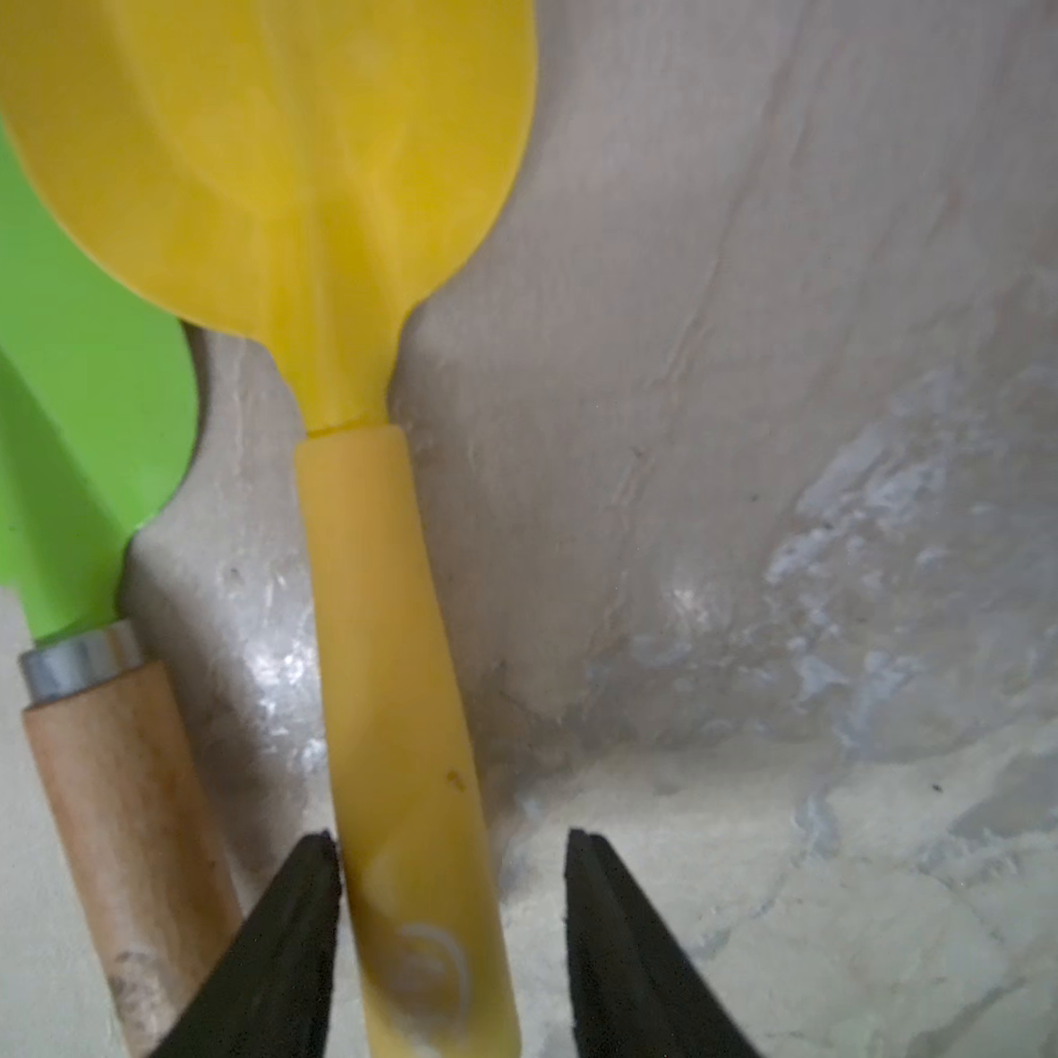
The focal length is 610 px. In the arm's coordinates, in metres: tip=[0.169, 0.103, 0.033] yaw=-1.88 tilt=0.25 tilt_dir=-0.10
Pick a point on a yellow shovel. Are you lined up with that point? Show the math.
Yellow shovel: at (382, 605)
Where the gripper would land: (451, 876)
Error right in the picture ≈ -0.011 m
Error up in the picture ≈ 0.042 m
Picture right, in the arm's axes = (cos(yaw), sin(yaw)) = (cos(-1.88), sin(-1.88)) = (-0.304, -0.953)
Picture up, in the arm's axes = (-sin(yaw), cos(yaw)) = (0.953, -0.304)
Move = error right × picture right + error up × picture up = -0.011 × (-0.304, -0.953) + 0.042 × (0.953, -0.304) = (0.043, -0.002) m
New position = tip + move = (0.169, 0.103) + (0.043, -0.002) = (0.212, 0.101) m
Distance to move = √(0.043² + (-0.002)²) = 0.043 m
Lined up (within 0.02 m)? 0.043 ≥ 0.02, so no
